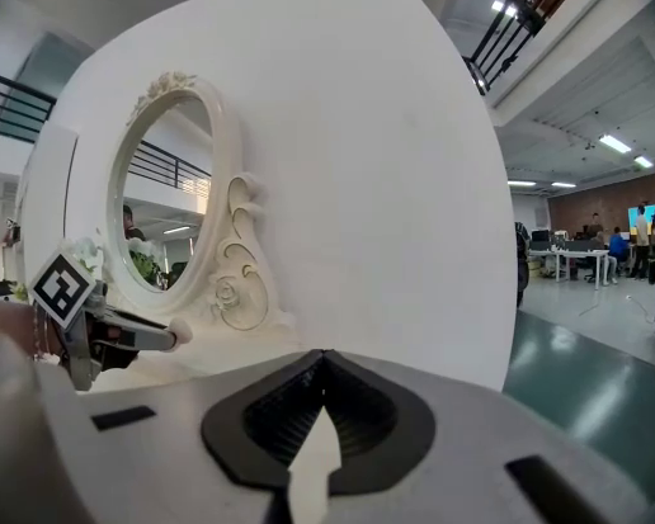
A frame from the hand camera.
Query: From the camera, how far is the sponge near (179, 336)?
[1] 372 mm
[2] 222 mm
Result: 2
Query: From the camera, how far is the white wall panel near (396, 192)?
[1] 208 mm
[2] 1132 mm
[3] 644 mm
[4] 366 mm
Result: 4
Query: From the camera, how far is the surface at (378, 421)?
[1] 18 mm
[2] 27 mm
[3] 41 mm
[4] 63 mm
Result: 4
Query: From the camera, how far is the surface at (255, 109)?
[1] 372 mm
[2] 819 mm
[3] 169 mm
Result: 1
Query: From the camera, how far is the surface at (145, 244)?
[1] 775 mm
[2] 242 mm
[3] 433 mm
Result: 3
